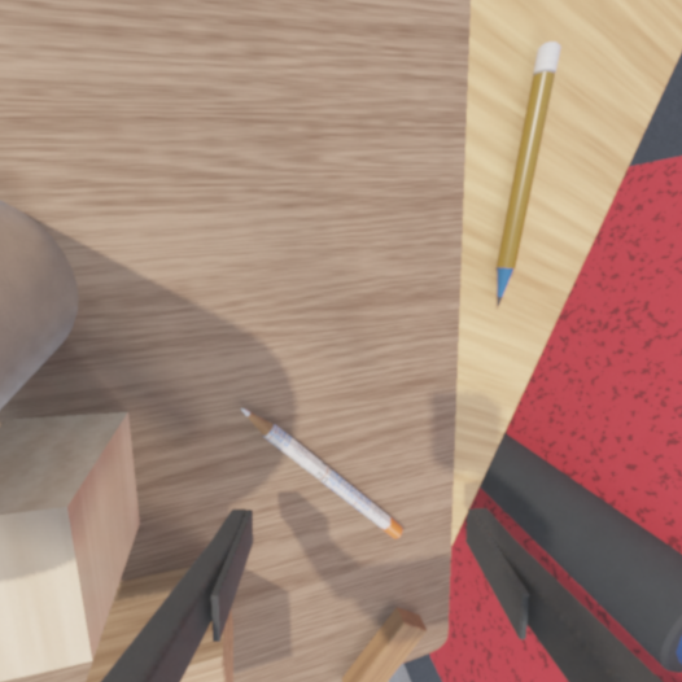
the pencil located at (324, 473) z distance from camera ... 6.7 in
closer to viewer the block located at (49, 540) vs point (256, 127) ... the block located at (49, 540)
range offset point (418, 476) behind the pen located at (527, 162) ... 1.4 in
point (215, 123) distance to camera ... 5.1 in
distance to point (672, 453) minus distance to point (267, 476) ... 8.2 in
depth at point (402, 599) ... 8.5 in
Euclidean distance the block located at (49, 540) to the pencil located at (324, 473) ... 4.1 in
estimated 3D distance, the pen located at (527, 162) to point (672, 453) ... 15.7 in
